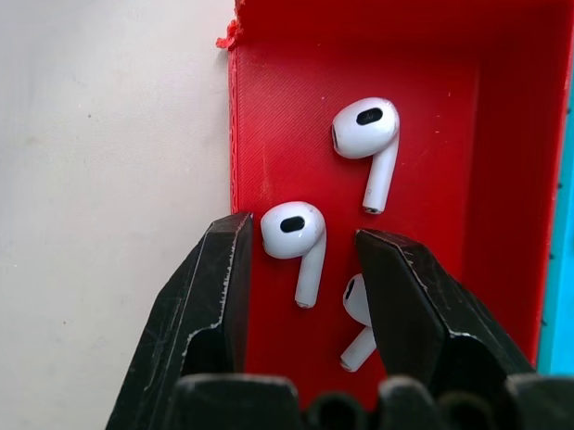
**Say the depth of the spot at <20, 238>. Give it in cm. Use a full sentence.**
Looking through the camera, the spot at <20, 238> is about 10.1 centimeters away.

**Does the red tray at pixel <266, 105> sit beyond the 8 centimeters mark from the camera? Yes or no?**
yes

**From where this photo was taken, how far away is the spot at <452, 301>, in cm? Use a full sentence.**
The distance from the camera to the spot at <452, 301> is 6.7 centimeters.

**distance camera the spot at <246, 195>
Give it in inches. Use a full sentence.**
The z-distance from the camera to the spot at <246, 195> is 4.1 inches.

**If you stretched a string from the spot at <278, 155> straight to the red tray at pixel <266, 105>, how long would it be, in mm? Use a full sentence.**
From the spot at <278, 155> to the red tray at pixel <266, 105> it is 14 millimeters.

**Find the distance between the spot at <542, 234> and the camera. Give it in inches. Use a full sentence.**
Measured from the camera, the spot at <542, 234> is 3.1 inches away.

